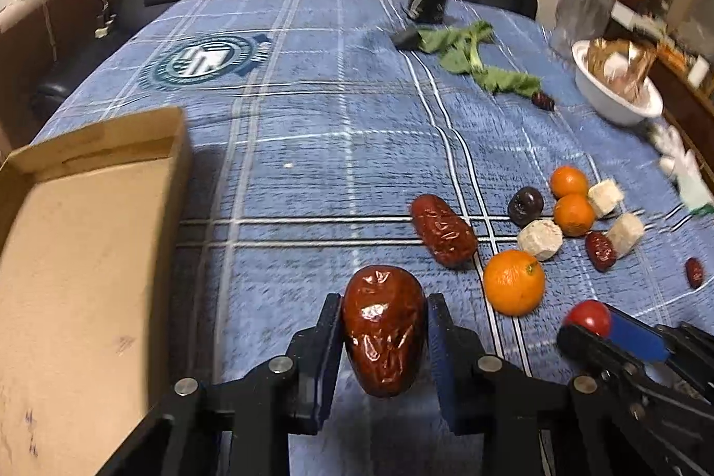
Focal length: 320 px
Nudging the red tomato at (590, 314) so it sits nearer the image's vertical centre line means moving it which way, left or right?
left

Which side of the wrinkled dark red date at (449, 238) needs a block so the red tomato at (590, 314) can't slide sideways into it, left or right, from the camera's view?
right

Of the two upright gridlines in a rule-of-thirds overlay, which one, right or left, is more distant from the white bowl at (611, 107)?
left

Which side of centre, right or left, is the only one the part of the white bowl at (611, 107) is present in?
right

